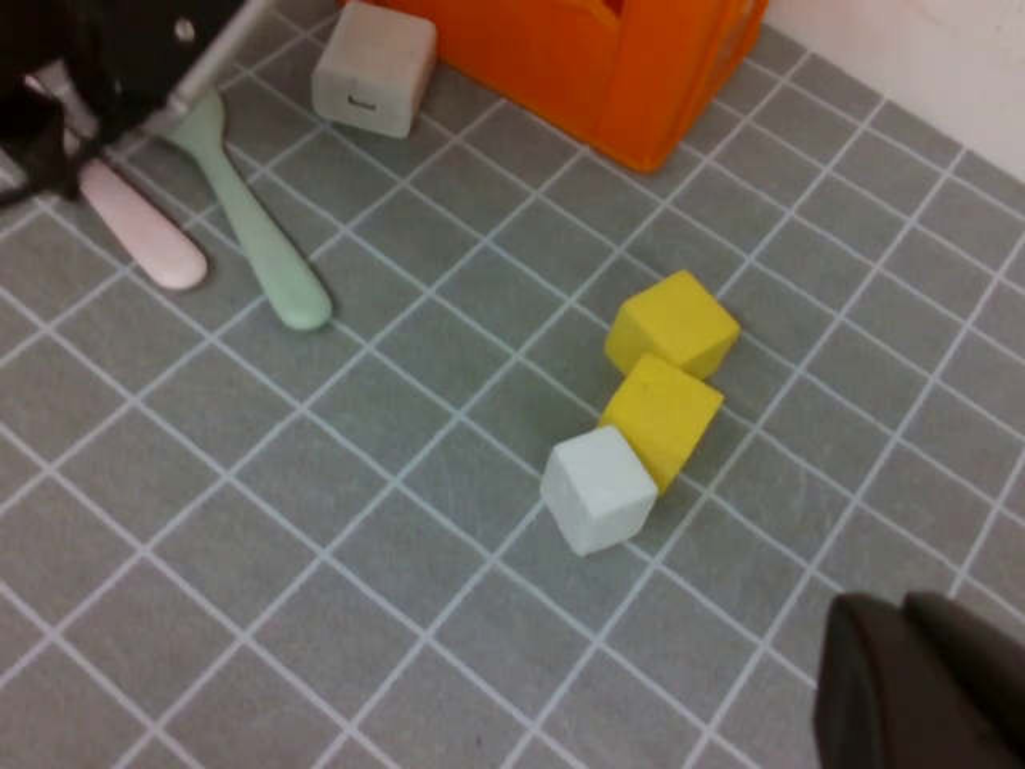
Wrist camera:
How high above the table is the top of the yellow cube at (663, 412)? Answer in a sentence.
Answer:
It reaches 1.5in.
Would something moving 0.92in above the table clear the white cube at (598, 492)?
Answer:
nope
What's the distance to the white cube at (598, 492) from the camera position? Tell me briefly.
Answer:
13.7in, roughly.
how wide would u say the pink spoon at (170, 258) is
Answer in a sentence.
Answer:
It's about 0.8in across.
